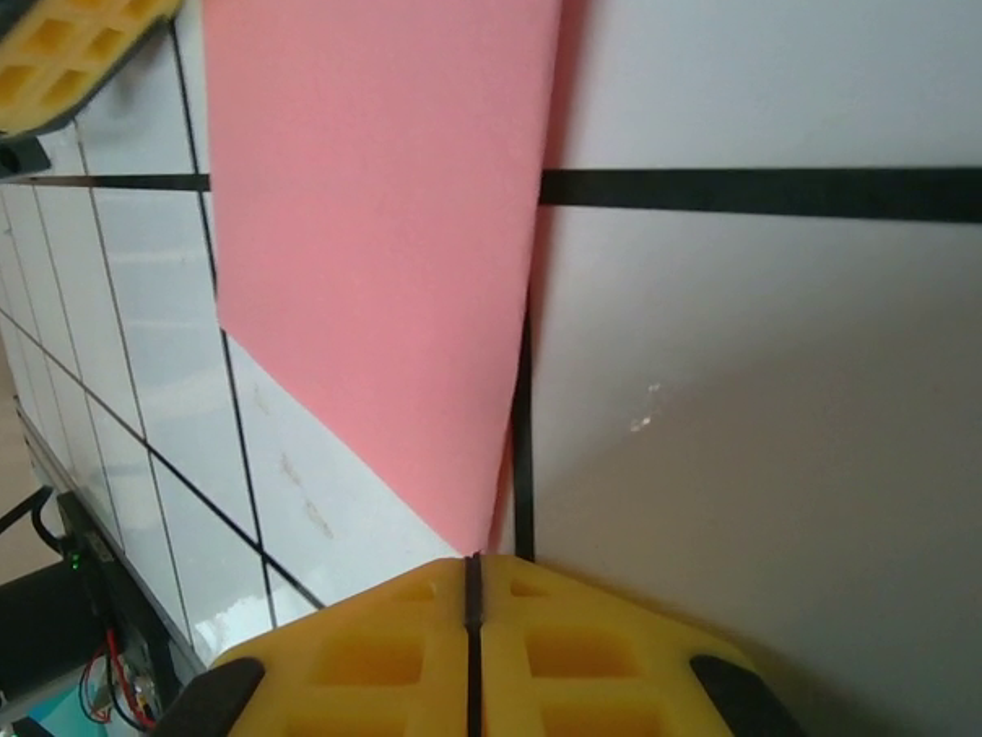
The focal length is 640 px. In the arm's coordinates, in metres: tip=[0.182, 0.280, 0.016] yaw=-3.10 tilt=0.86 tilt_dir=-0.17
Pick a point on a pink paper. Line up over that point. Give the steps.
Pink paper: at (381, 87)
Going straight down, the gripper lands at: (506, 572)
Error right in the picture ≈ -0.022 m
Error up in the picture ≈ 0.070 m
Picture right, in the arm's axes = (cos(yaw), sin(yaw)) = (cos(-3.10), sin(-3.10)) = (-0.999, -0.042)
Picture up, in the arm's axes = (-sin(yaw), cos(yaw)) = (0.042, -0.999)
Move = error right × picture right + error up × picture up = -0.022 × (-0.999, -0.042) + 0.070 × (0.042, -0.999) = (0.025, -0.069) m
New position = tip + move = (0.182, 0.280) + (0.025, -0.069) = (0.207, 0.211) m
Length of the move = √(0.025² + (-0.069)²) = 0.073 m
Lined up before moving (within 0.02 m)? 0.073 ≥ 0.02, so no
